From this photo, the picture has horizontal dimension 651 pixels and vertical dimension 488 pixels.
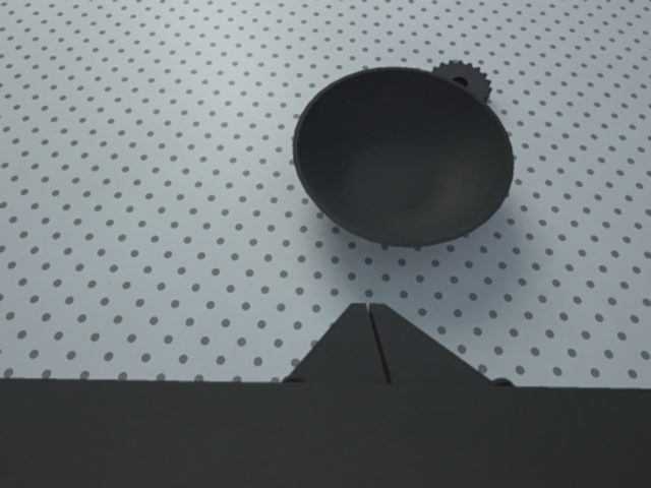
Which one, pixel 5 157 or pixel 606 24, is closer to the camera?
pixel 5 157

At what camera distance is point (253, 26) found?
1.125 feet

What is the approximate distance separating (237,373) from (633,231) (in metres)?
0.272

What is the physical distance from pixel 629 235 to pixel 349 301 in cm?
19.3

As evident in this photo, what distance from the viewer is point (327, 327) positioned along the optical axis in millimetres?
234

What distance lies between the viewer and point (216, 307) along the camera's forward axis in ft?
0.783

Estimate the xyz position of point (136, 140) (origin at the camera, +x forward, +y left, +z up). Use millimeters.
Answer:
(290, 139, 76)

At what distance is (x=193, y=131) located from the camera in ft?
0.966

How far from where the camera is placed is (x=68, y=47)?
33.0cm

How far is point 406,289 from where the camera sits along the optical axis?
0.245 m

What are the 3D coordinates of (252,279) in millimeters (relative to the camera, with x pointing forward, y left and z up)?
(247, 46, -22)

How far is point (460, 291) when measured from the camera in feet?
0.803

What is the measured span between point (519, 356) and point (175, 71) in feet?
1.065

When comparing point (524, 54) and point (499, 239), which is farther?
point (524, 54)

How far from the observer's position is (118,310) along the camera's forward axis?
0.237 m

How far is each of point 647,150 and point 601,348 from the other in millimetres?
163

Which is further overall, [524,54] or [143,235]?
[524,54]

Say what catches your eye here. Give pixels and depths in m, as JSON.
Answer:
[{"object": "bowl", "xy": [403, 157], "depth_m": 0.282}]
